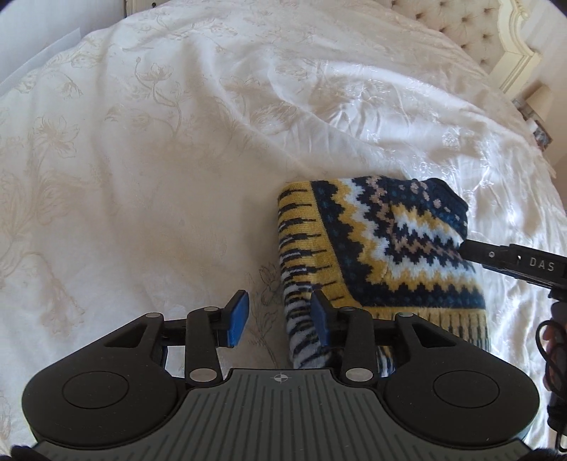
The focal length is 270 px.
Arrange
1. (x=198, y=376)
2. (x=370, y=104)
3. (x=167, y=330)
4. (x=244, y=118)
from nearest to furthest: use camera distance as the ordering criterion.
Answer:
(x=198, y=376), (x=167, y=330), (x=244, y=118), (x=370, y=104)

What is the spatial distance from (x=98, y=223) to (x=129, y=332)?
13.4 centimetres

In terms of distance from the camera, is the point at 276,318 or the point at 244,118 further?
the point at 244,118

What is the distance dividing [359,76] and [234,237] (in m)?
0.417

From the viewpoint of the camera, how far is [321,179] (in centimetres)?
24.7

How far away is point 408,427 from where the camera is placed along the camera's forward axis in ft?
0.132

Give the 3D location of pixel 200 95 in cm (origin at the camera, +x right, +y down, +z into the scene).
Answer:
(-9.5, -16.7, 27.2)

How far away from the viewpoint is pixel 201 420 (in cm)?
4.5

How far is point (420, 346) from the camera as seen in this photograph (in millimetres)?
68

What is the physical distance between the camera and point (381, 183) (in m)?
0.241

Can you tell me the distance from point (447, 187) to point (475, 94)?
0.904 m

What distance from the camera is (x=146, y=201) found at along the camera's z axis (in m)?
0.195

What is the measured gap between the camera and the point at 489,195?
0.356 m

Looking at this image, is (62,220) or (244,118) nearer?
(62,220)

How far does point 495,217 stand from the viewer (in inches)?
13.03

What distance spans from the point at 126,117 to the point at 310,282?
252 mm

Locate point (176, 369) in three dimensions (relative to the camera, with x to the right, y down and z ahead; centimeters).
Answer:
(-6.6, 8.6, 14.4)

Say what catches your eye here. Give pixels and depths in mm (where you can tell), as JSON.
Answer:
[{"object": "cream bedspread", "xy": [159, 177], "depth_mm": 213}, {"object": "small knitted sweater", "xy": [383, 248], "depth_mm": 207}, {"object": "tufted headboard", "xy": [460, 32]}]
